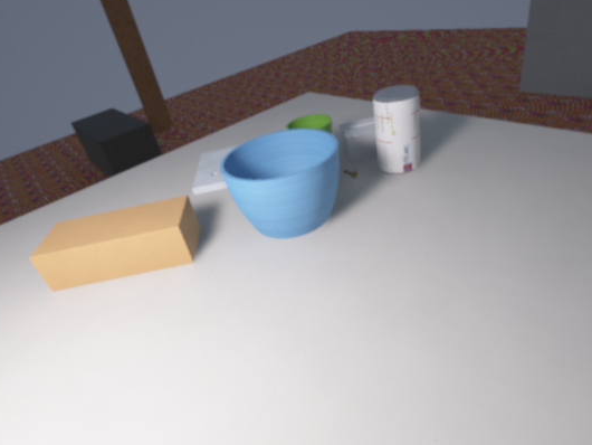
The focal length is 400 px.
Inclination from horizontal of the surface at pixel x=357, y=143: 90°
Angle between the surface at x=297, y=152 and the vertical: 8°
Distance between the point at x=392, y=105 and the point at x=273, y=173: 20cm
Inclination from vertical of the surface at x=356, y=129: 89°
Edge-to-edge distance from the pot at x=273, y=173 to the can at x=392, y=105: 9cm
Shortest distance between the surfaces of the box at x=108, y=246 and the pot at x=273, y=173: 7cm
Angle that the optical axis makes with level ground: 32°
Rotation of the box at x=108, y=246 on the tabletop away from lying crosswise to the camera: 5°
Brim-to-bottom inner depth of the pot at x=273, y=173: 10cm
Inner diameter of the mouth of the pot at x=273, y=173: 15cm
